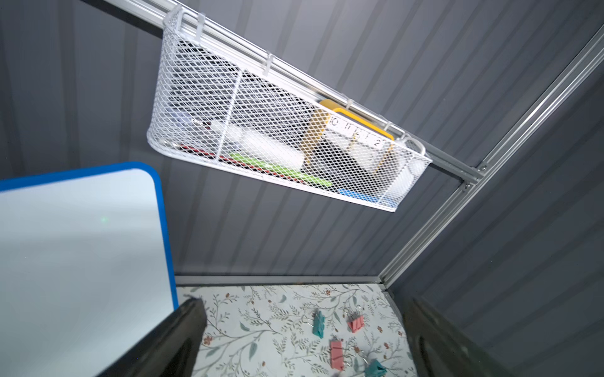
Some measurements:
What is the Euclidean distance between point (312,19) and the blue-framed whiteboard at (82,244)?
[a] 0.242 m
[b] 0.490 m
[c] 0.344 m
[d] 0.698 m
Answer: c
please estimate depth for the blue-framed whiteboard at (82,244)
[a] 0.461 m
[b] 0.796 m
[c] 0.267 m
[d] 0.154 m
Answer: d
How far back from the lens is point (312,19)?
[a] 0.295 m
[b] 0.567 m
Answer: a
